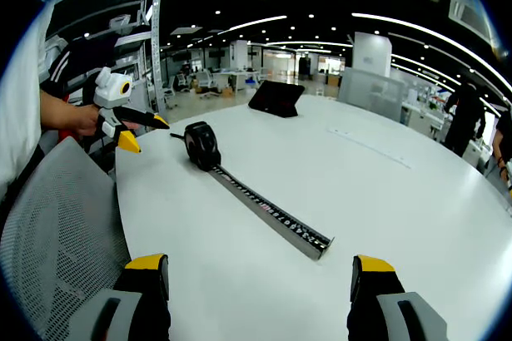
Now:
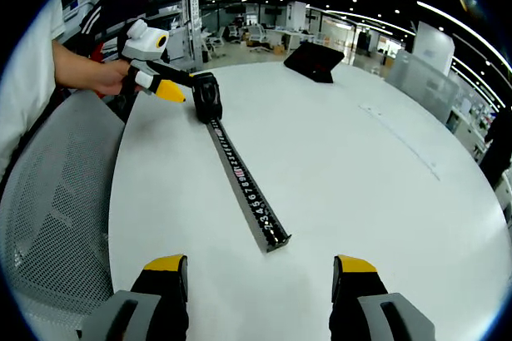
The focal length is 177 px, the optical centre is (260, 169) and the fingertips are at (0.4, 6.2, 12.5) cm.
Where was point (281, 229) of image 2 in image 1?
[322, 237]
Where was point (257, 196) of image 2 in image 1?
[291, 221]
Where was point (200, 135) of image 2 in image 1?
[206, 181]
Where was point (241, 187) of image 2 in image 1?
[275, 218]
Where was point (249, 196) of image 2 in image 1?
[285, 223]
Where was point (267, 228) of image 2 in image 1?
[312, 240]
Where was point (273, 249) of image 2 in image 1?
[323, 255]
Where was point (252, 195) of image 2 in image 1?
[286, 221]
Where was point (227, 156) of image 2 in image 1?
[247, 196]
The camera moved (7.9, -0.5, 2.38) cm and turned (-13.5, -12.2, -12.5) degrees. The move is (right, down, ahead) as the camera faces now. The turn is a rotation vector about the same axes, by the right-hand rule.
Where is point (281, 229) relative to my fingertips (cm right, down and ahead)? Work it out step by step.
In image 1: (322, 237)
Lens distortion: small
Corrected for the turn = (322, 237) rotated by (13.5, 12.2, 12.5) degrees = (349, 212)
Parallax in x = 349 − 281 = 68 px
Pixels from centre = 349 − 260 = 89 px
Depth = (focal length × move right − pixels from centre × move ahead) ÷ parallax = (177 × 7.9 − 89 × 2.38) ÷ 68 = (1398.3 − 211.82) ÷ 68 = 1186.48 ÷ 68 = 17.4 cm
Right of the camera ≈ 2.2 cm
Down from the camera ≈ 6.2 cm
Offset = (right, down, depth) − fingertips = (2.2, 6.2, 17.4) − (0.4, 6.2, 12.5) = (1.8, 0.0, 4.9) cm
Between the fingers? no
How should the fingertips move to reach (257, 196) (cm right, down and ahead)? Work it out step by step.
In image 1: (291, 221)
Lens distortion: small
Corrected for the turn = (291, 221) rotated by (13.5, 12.2, 12.5) degrees = (322, 189)
Parallax in x = 322 − 257 = 65 px
Pixels from centre = 322 − 260 = 62 px
Depth = (focal length × move right − pixels from centre × move ahead) ÷ parallax = (177 × 7.9 − 62 × 2.38) ÷ 65 = (1398.3 − 147.56) ÷ 65 = 1250.74 ÷ 65 = 19.2 cm
Right of the camera = (x − centre x) × depth ÷ focal length = (257 − 260) × 19.2 ÷ 177 = -0.3 cm
Down from the camera = (y − centre y) × depth ÷ focal length = (196 − 169) × 19.2 ÷ 177 = 2.9 cm
Offset = (right, down, depth) − fingertips = (-0.3, 2.9, 19.2) − (0.4, 6.2, 12.5) = (-0.7, -3.3, 6.7) cm
Between the fingers? no
